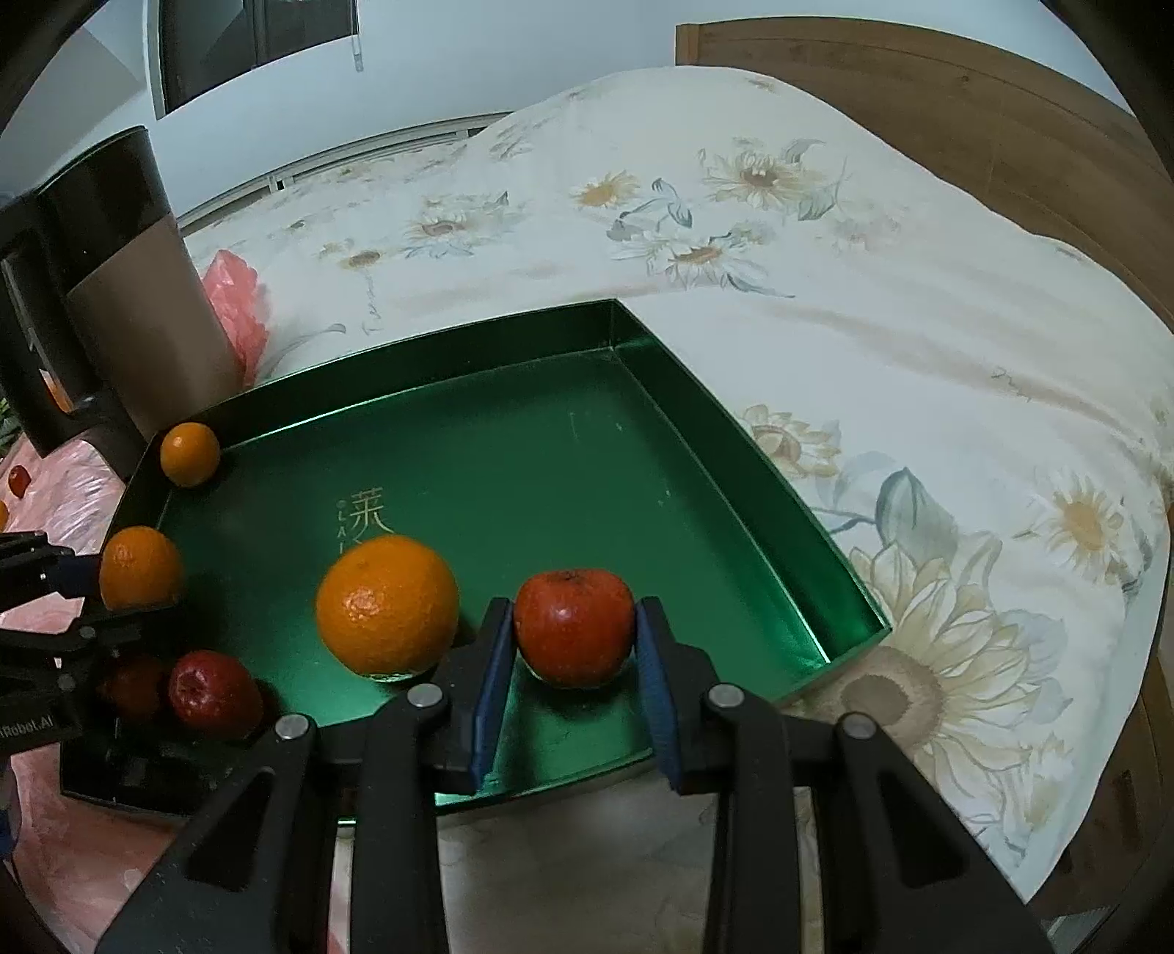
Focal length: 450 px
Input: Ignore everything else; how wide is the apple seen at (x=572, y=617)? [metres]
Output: Just about 0.029 m.
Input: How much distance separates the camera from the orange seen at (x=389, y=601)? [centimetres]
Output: I'd estimate 11.0 cm.
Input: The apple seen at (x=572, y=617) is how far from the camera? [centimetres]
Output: About 10.3 cm.
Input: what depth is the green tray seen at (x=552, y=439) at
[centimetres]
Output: Roughly 20.7 cm.
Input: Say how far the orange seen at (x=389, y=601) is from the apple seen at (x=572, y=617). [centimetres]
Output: Somewhere around 4.9 cm.
